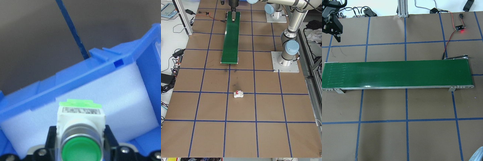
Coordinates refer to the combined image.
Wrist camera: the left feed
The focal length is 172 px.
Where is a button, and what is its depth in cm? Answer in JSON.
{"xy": [80, 130], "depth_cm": 13.0}
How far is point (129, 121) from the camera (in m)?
0.32
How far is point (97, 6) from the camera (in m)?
0.31
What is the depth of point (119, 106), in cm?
31.7
